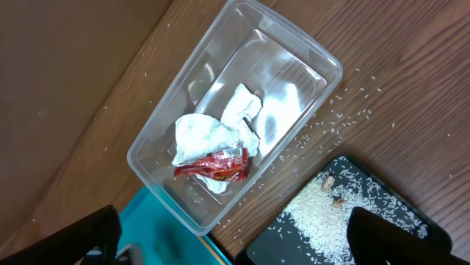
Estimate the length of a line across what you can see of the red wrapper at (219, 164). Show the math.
Actual size: about 10.5 cm
Edge pixels: (186, 164), (246, 164)
Size in pixels = 246 - 186 = 60 px
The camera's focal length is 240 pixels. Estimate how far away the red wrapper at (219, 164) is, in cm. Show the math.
Depth = focal length * actual size / size in pixels = 240 * 10.5 / 60 = 42.0 cm
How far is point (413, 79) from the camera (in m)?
0.34
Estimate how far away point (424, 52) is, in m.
0.34
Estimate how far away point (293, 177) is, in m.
0.41
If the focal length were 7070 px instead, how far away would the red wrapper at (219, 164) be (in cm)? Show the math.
Depth = focal length * actual size / size in pixels = 7070 * 10.5 / 60 = 1237.2 cm
